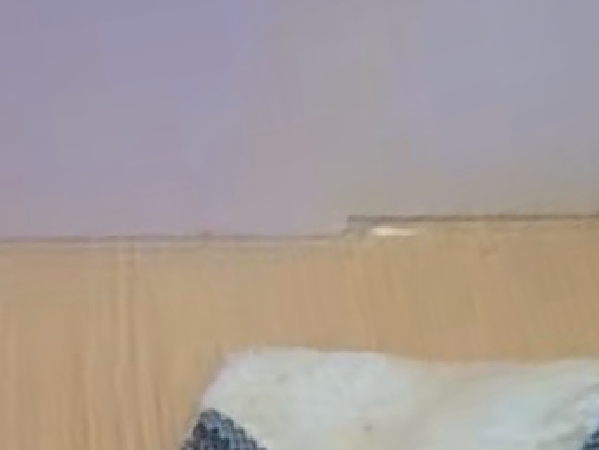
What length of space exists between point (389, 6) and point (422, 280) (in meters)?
0.09

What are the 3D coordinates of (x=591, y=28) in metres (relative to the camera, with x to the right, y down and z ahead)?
(0.102, -0.068, 0.461)

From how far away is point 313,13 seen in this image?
0.42 metres

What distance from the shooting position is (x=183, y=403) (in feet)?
1.31

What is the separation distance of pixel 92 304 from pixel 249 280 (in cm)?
5.6

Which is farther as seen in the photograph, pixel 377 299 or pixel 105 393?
pixel 377 299

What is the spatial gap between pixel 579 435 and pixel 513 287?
0.09 m

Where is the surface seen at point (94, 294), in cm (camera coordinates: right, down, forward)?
(-6.6, 2.2, 40.8)

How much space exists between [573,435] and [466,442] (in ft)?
0.10

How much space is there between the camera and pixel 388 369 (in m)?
0.39

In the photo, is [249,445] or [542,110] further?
[542,110]

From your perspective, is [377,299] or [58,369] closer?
[58,369]

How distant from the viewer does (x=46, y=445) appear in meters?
0.37

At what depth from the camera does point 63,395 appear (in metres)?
0.39

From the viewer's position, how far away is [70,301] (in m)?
0.40

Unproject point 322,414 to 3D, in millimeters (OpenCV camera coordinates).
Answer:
(7, 57, 379)

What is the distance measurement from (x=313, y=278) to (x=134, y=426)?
8.7 centimetres

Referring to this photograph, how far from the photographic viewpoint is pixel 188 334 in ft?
1.36

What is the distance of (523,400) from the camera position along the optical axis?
14.81 inches

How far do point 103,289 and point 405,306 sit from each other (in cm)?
10.4

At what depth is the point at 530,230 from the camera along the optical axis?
453 mm
